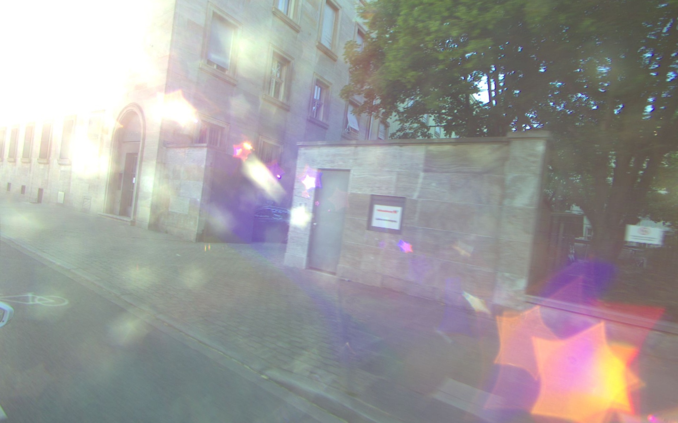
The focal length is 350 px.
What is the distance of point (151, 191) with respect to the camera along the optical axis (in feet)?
41.7

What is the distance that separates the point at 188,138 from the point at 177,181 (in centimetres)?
212

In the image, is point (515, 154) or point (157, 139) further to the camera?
point (157, 139)

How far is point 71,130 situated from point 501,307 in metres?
21.7

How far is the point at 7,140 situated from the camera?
24.7 m

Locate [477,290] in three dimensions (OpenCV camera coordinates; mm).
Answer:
(2527, 1234, 6405)

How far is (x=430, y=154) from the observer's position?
7.07 meters

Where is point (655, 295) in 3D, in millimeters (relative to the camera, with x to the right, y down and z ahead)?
(5220, 1198, 5773)

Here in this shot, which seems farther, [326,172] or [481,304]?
[326,172]

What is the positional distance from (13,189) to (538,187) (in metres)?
30.5

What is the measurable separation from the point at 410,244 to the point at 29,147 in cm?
2557

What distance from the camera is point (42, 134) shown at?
66.0ft

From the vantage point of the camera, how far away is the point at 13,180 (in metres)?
23.2

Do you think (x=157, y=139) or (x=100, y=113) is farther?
(x=100, y=113)

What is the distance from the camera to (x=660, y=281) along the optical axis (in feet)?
18.7

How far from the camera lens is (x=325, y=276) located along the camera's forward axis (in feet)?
26.7

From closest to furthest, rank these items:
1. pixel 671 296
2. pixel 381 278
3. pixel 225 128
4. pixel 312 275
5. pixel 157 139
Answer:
pixel 671 296 → pixel 381 278 → pixel 312 275 → pixel 157 139 → pixel 225 128

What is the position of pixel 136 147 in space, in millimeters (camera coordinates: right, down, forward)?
(-8272, -2892, 14154)

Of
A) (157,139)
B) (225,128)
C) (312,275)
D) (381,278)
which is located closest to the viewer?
(381,278)

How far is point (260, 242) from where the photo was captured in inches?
577

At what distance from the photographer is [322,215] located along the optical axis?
8671 mm

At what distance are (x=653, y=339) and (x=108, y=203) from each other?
17.4 meters

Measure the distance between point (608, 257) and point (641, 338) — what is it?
5.72ft
